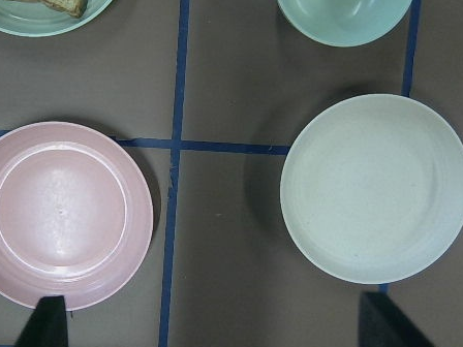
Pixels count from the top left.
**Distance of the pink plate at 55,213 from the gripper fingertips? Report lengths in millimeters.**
388

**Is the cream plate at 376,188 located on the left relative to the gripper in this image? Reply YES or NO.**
NO.

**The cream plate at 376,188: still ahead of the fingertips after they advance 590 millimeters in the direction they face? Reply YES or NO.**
NO.

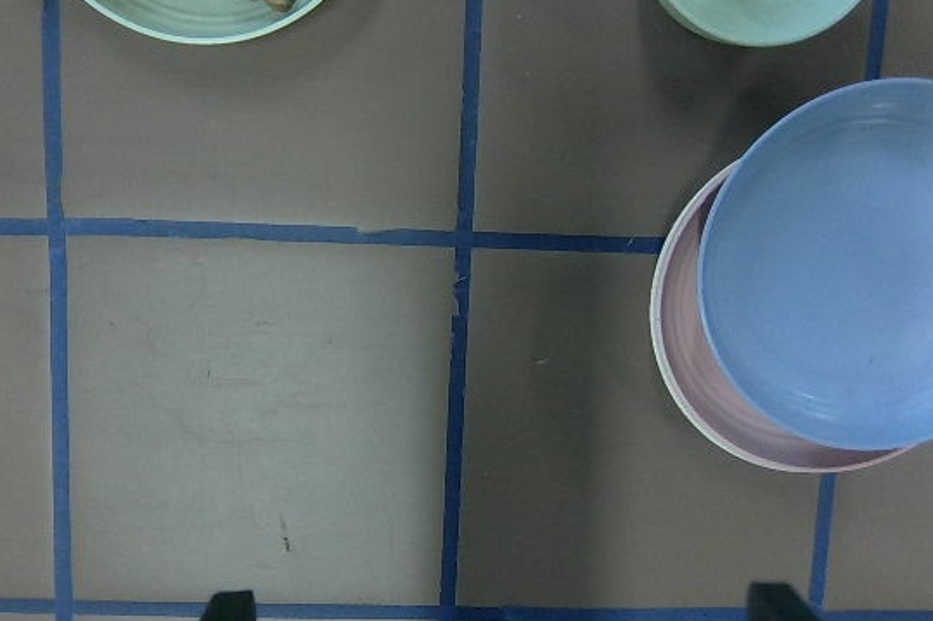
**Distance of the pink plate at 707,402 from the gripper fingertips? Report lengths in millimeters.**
364

